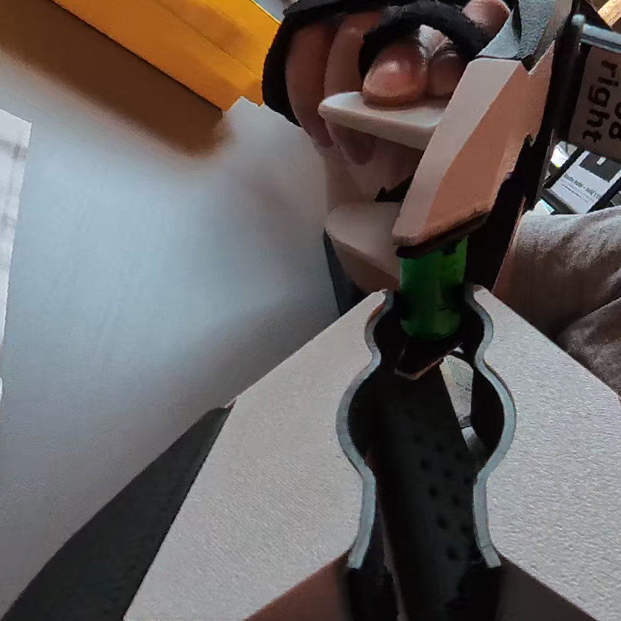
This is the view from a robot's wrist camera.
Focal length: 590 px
how much farther is the surface at x=383, y=47 compared to the short stub at pixel x=431, y=290
The difference in camera distance, the surface at x=383, y=47 minus the short stub at pixel x=431, y=290, is 4.3 centimeters.
depth of the surface at x=415, y=601
The distance from the camera to the surface at x=415, y=601 is 31.1 centimeters.
Of the surface at x=62, y=246 and the surface at x=130, y=471, which lies nearer to the camera?
Of the surface at x=62, y=246 and the surface at x=130, y=471, the one in front from the camera's view is the surface at x=130, y=471.
How far away from the viewer does the surface at x=524, y=76 sit?
The surface at x=524, y=76 lies at roughly 14.4 centimeters from the camera.
Estimate the distance between the camera and the surface at x=72, y=291.
The surface at x=72, y=291 appears at a camera distance of 32.7 centimeters.
Give me the depth of the surface at x=16, y=77.
In this image, the depth of the surface at x=16, y=77 is roughly 42.4 centimeters.
